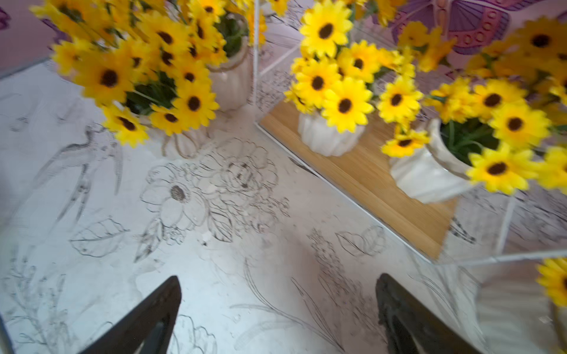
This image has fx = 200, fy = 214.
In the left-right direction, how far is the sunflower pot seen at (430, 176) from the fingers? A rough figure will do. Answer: Right: 0.18 m
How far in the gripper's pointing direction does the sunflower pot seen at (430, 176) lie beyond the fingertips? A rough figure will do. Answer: 0.15 m
